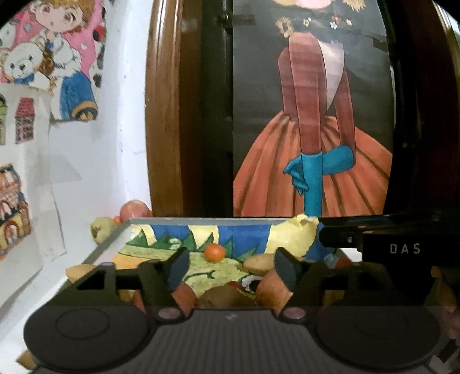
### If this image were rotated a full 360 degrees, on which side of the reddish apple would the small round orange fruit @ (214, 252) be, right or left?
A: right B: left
A

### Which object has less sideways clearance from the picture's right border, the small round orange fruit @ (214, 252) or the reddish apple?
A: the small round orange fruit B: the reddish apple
A

